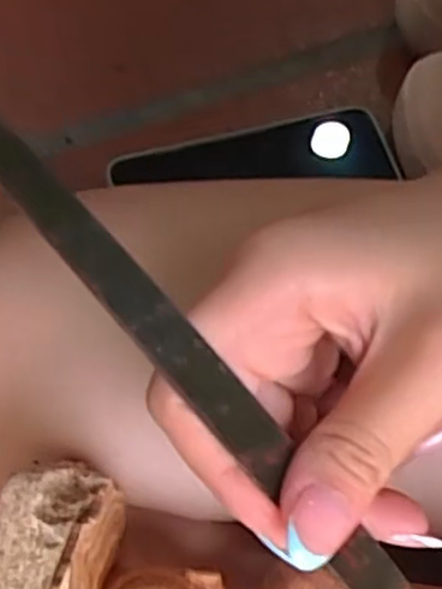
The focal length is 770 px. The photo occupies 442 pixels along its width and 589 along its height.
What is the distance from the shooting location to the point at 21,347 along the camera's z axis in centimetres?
24.5

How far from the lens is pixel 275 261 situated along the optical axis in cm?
18.3

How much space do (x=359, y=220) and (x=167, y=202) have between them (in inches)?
4.21

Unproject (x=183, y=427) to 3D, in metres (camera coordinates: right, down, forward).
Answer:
(-0.009, 0.031, 0.179)

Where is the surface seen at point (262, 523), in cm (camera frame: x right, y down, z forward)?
(1.0, 5.3, 17.6)

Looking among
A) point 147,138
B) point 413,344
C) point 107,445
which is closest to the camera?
point 413,344

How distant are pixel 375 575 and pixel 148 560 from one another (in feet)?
0.28

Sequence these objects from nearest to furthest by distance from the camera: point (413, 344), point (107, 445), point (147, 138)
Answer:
point (413, 344) < point (107, 445) < point (147, 138)

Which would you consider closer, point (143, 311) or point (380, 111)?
point (143, 311)

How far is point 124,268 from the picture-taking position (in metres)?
0.18

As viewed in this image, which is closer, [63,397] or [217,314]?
[217,314]

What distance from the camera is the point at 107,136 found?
18.26 inches

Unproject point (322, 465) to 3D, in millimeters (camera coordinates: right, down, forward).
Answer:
(23, 39, 176)

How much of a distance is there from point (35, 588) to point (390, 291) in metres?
0.11

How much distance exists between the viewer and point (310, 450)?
7.06 inches

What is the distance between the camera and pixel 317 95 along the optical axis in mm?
485

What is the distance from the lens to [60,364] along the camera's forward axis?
0.782 ft

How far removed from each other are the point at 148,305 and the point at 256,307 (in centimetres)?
2.5

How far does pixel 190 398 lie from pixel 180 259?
0.248ft

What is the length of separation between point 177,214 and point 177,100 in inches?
8.73

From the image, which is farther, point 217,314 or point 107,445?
point 107,445

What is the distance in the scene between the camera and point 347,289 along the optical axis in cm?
18.2

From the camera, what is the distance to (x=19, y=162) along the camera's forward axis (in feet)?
0.56
